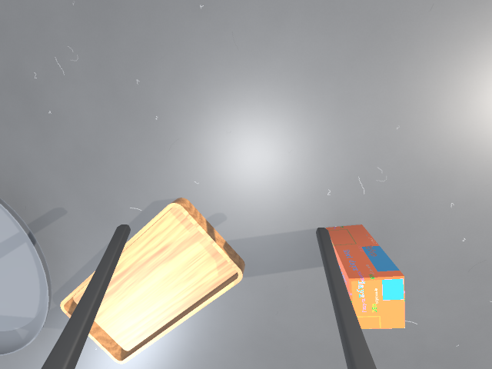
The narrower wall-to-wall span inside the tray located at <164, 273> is 0.07 m.
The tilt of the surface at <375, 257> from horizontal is 90 deg.
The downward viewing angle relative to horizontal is 74 deg.
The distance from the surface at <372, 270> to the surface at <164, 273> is 0.15 m.
